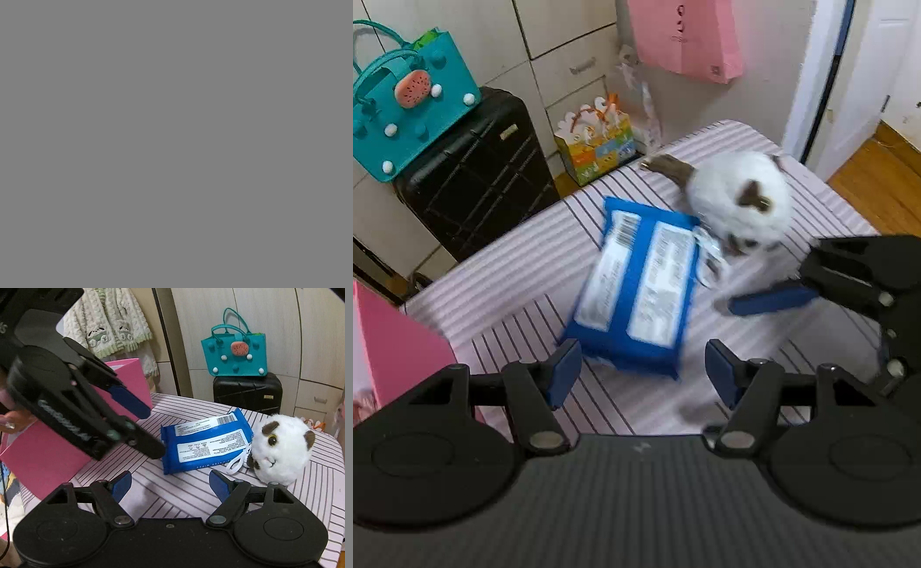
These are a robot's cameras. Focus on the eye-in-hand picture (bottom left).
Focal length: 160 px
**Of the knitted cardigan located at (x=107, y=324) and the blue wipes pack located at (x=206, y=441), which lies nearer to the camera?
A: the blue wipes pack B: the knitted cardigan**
A

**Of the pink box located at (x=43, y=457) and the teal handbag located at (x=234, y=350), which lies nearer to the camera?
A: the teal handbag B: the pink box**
B

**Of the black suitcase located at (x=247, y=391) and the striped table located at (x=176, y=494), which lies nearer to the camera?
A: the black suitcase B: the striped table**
B

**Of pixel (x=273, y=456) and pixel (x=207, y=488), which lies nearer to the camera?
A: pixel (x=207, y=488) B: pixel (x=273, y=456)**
B

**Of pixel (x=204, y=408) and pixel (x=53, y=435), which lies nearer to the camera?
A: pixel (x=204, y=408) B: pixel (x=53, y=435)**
B

